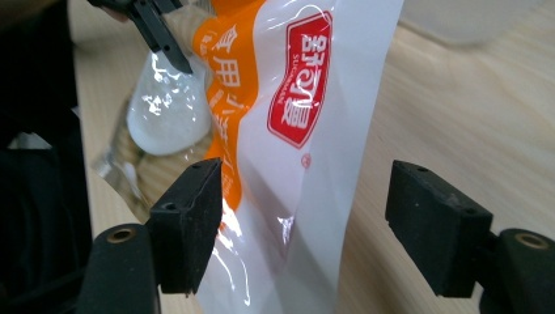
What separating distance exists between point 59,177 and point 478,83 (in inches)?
14.26

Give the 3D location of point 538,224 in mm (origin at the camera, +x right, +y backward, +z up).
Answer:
(107, -116, -28)

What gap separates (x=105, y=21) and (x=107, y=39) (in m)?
0.055

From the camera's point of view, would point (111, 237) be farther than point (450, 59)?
No

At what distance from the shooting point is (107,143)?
0.771 feet

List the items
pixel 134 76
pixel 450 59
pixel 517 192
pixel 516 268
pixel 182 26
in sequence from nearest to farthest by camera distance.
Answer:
pixel 516 268 → pixel 517 192 → pixel 182 26 → pixel 450 59 → pixel 134 76

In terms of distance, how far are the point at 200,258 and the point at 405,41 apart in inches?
7.32

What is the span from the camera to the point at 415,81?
6.69 inches

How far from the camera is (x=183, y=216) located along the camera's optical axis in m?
0.065

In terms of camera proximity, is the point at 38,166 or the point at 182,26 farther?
the point at 38,166

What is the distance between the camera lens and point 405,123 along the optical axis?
15.9cm

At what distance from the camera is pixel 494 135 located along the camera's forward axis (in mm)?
140

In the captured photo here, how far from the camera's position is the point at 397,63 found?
0.596 feet

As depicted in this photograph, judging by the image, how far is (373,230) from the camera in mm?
136

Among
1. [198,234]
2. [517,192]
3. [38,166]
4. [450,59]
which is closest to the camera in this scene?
[198,234]

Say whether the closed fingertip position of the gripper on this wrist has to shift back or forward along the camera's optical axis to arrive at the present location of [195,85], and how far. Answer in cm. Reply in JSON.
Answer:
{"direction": "forward", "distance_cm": 5.3}

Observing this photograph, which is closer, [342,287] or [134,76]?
[342,287]

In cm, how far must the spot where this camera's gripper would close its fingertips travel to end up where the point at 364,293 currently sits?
6.2

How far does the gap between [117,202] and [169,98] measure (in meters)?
0.086

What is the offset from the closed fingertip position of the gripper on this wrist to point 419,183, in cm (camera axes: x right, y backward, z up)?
(3.1, 3.3, -0.1)

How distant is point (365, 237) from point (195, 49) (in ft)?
0.386

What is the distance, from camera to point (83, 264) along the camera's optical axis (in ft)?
0.824

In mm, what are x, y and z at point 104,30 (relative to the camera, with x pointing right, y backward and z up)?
(-219, -357, 160)

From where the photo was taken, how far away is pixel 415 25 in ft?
0.621

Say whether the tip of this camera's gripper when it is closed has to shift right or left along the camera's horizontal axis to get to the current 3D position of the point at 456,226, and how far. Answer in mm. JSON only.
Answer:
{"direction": "right", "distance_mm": 33}

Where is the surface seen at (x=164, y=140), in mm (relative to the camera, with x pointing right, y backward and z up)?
(-69, -174, 10)
